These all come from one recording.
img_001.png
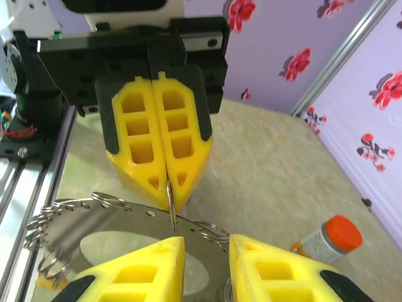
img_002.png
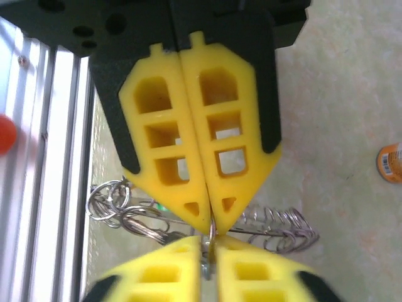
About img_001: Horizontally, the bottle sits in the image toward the right.
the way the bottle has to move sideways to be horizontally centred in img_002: left.
